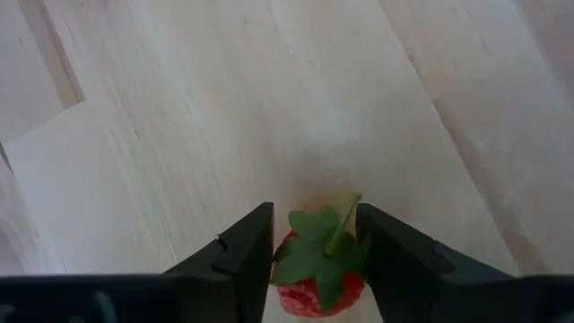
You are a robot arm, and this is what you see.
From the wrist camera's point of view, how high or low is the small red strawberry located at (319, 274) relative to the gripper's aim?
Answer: 1.0 centimeters down
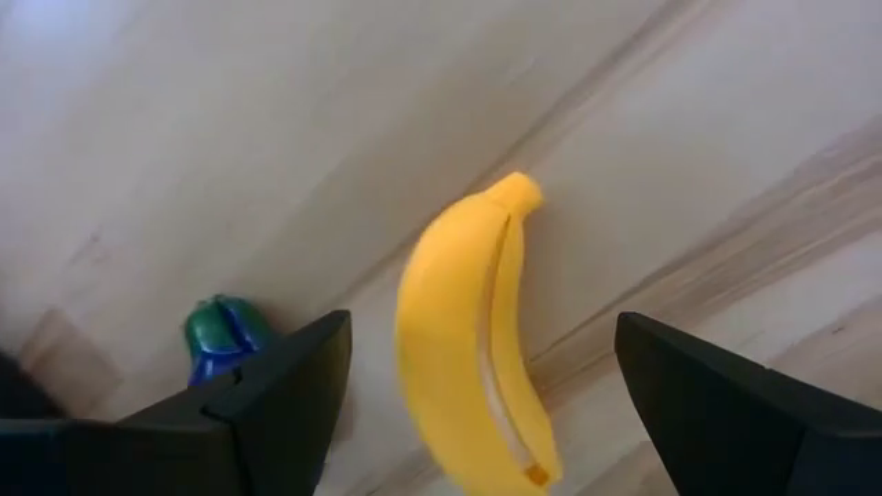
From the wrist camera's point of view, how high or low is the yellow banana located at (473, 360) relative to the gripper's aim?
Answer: 0.6 centimeters down
